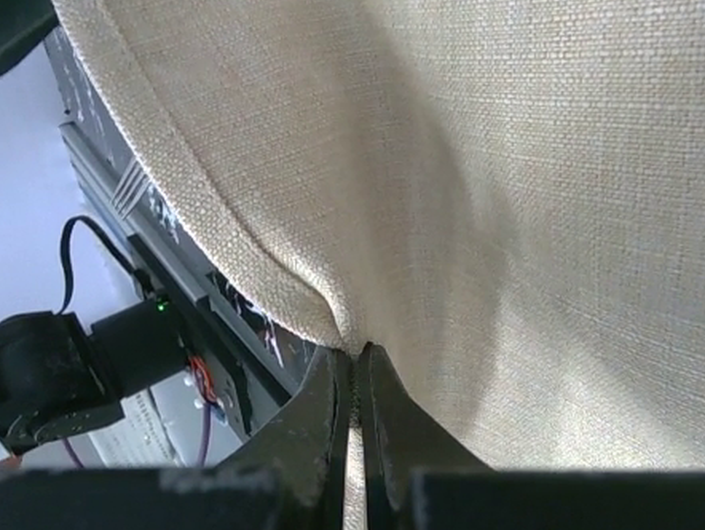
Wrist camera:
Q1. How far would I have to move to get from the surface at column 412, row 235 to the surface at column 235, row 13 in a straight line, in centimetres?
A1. About 6.7 centimetres.

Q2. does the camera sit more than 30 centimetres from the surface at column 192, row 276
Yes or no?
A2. Yes.

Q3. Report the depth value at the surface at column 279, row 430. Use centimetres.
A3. About 9.0 centimetres.

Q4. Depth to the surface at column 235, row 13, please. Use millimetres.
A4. About 139 millimetres.

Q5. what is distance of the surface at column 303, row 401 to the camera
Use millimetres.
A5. About 101 millimetres.

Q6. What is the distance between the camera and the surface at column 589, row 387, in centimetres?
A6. About 14.6 centimetres.

